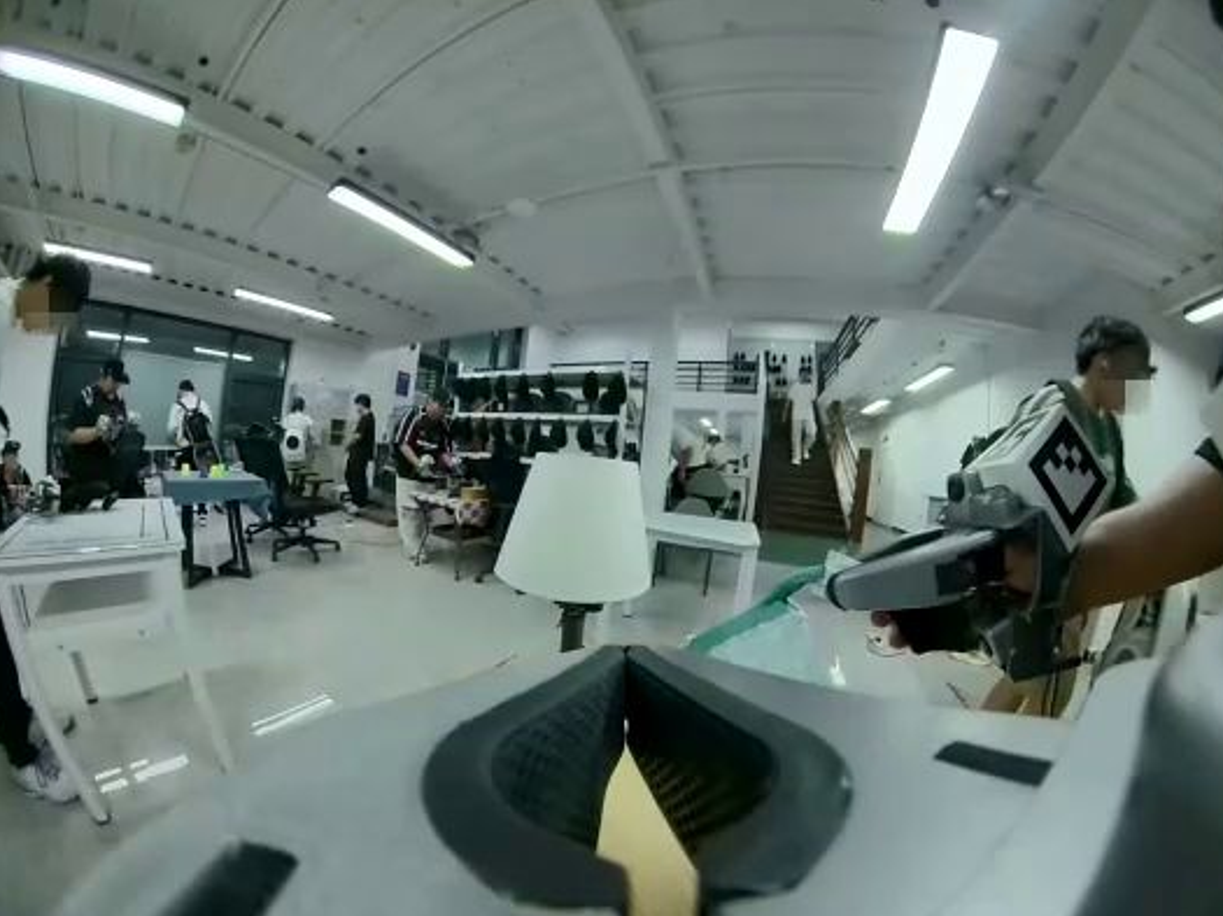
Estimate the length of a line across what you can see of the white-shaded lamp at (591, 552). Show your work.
True size ≈ 18.8 cm
Edge pixels: (499, 552), (646, 552)
Size in pixels = 646 − 499 = 147 px
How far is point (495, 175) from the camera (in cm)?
189.5
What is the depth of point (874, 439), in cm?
472.3
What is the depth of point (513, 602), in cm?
245.1
